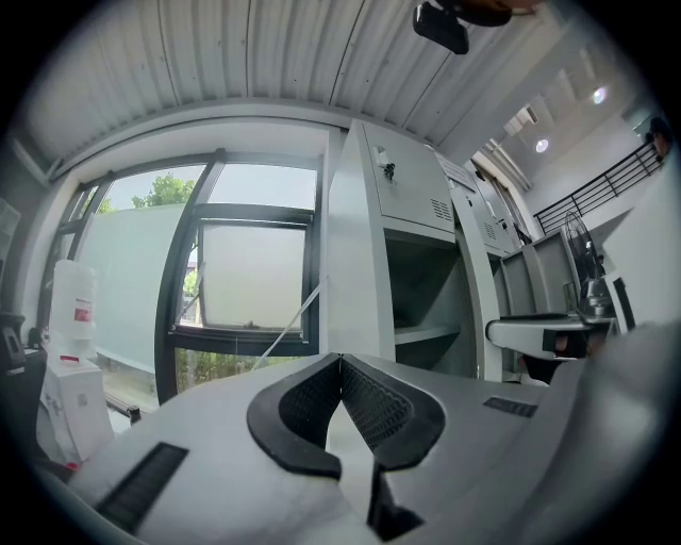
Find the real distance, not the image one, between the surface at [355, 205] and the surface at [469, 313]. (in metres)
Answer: 0.400 metres.
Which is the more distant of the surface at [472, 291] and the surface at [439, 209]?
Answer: The surface at [439, 209].
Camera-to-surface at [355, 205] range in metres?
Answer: 0.385 metres.
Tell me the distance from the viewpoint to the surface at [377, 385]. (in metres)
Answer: 0.069 metres.
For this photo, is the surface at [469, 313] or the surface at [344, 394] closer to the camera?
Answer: The surface at [344, 394].
